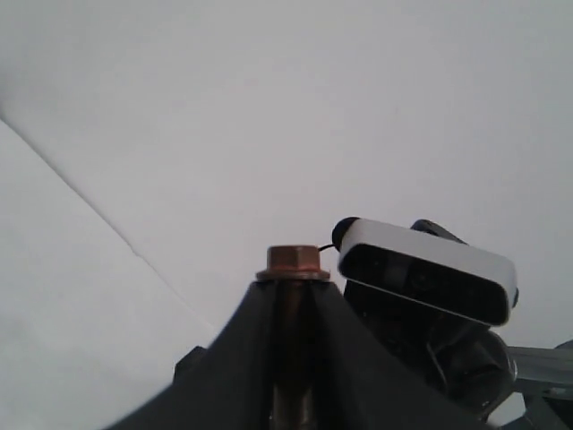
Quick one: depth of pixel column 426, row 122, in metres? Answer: 0.659 m
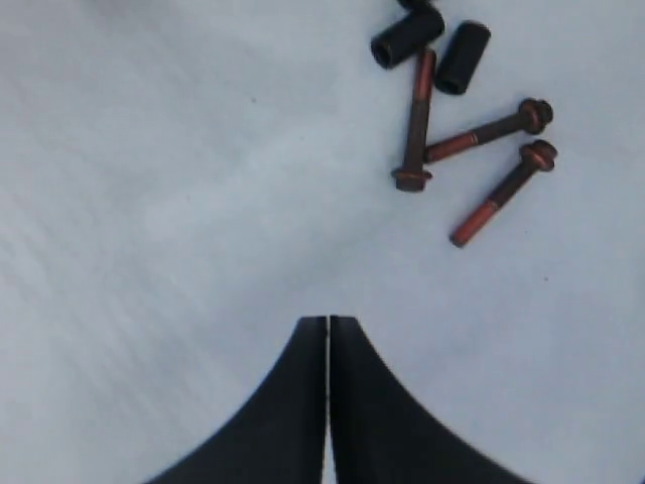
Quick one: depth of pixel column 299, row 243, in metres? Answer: 0.264 m
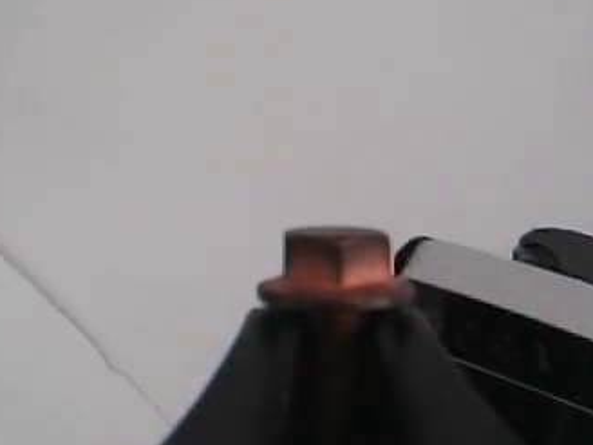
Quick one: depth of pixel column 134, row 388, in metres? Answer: 0.786 m
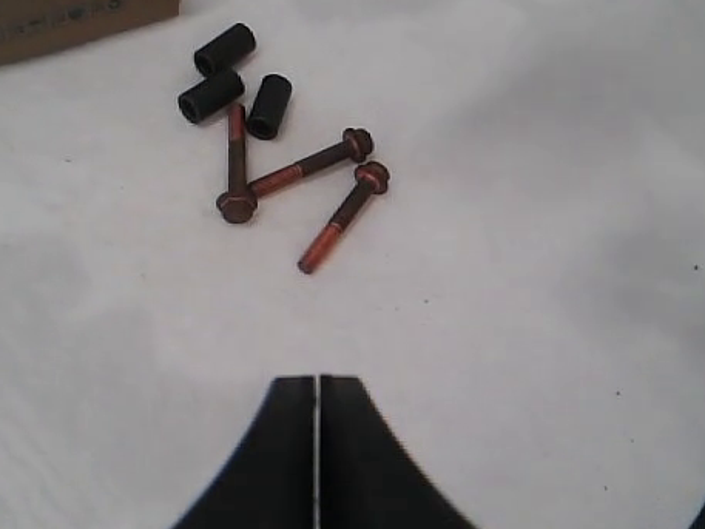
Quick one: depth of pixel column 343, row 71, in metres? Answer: 0.436 m
